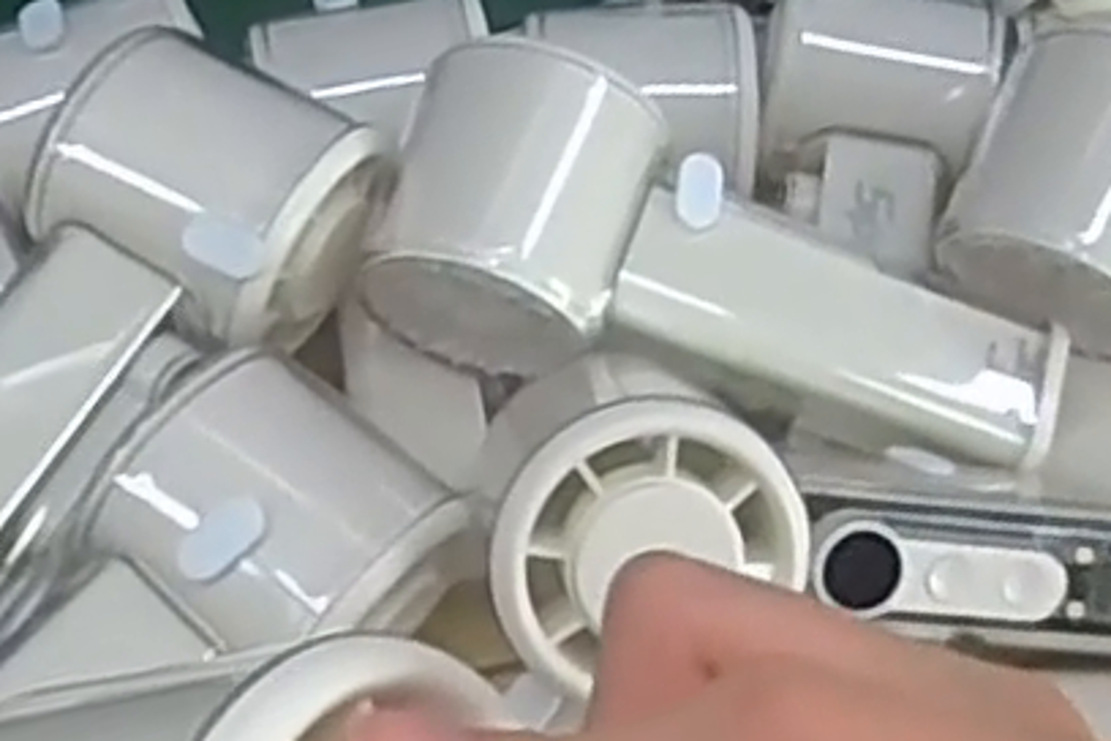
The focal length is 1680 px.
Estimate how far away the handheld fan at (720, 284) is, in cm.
37.4
